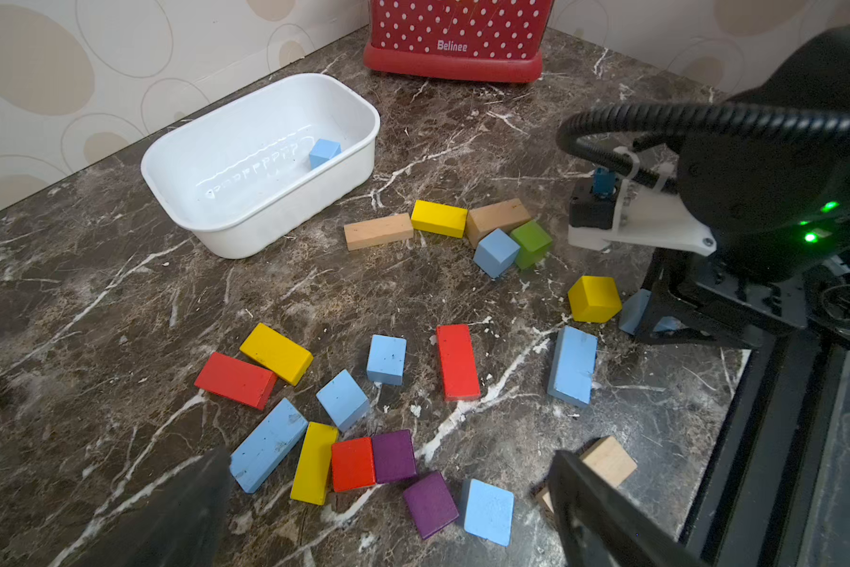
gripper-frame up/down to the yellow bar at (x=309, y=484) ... 0.141 m down
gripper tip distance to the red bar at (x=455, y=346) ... 0.197 m
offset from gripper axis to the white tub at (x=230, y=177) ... 0.206 m left, 0.018 m up
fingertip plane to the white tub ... 0.363 m
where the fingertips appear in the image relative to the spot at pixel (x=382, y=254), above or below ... below
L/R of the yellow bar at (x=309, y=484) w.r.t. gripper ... left
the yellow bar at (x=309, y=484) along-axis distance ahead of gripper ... 0.085 m
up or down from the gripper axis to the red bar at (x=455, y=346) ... down
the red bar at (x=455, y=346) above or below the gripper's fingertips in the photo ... above
